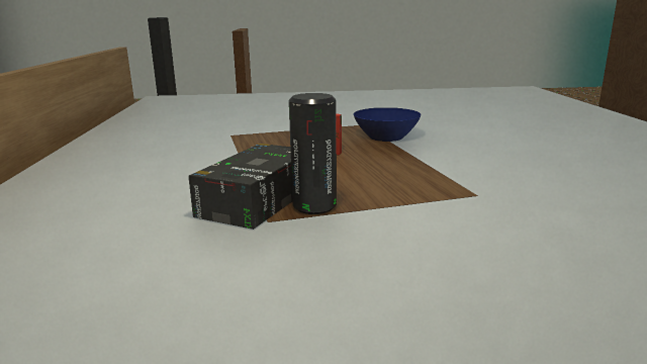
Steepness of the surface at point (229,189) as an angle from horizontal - 90°
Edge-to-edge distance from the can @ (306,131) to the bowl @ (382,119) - 269 mm
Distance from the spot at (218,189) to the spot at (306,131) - 115 mm
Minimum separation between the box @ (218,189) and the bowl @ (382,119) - 229 mm
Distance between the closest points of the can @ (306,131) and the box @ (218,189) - 6 mm
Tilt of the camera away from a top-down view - 71°
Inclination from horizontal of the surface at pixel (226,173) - 0°
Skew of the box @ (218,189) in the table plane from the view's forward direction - 25°
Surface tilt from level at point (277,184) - 90°
